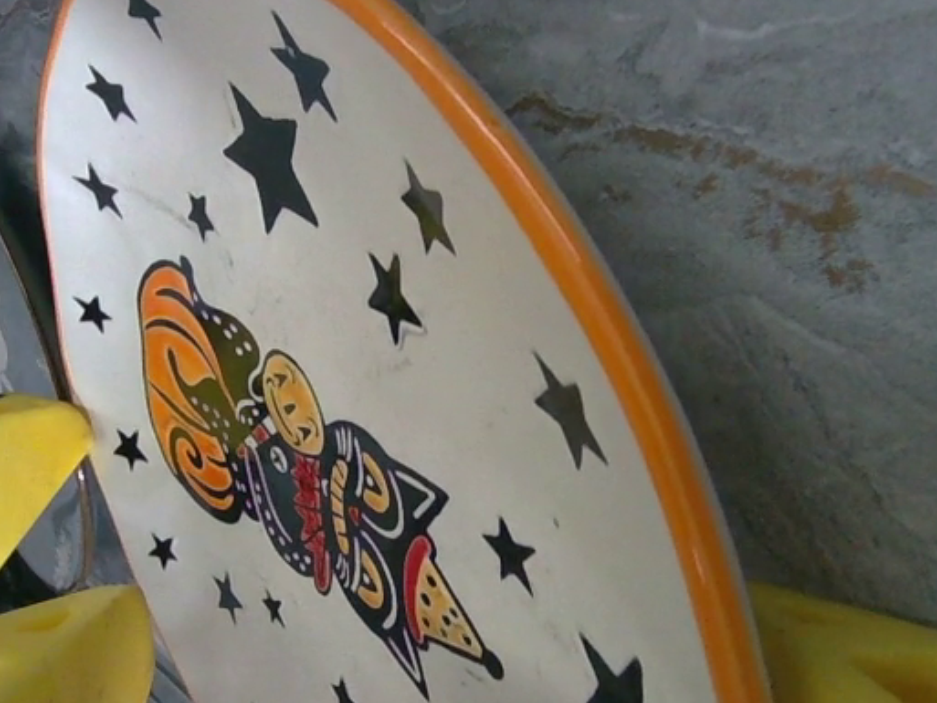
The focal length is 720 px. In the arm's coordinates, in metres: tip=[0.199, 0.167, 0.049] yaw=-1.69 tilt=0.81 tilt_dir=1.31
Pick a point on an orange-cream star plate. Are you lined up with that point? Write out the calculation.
Orange-cream star plate: at (399, 464)
Going straight down, the gripper lands at: (517, 550)
Gap right in the picture ≈ -0.028 m
Gap up in the picture ≈ 0.003 m
Picture right, in the arm's axes = (cos(yaw), sin(yaw)) = (cos(-1.69), sin(-1.69)) = (-0.119, -0.993)
Picture up, in the arm's axes = (-sin(yaw), cos(yaw)) = (0.993, -0.119)
Move = gap right × picture right + gap up × picture up = -0.028 × (-0.119, -0.993) + 0.003 × (0.993, -0.119) = (0.006, 0.027) m
New position = tip + move = (0.199, 0.167) + (0.006, 0.027) = (0.205, 0.194) m
Distance to move = √(0.006² + 0.027²) = 0.028 m
Lined up (within 0.02 m)? 0.028 ≥ 0.02, so no
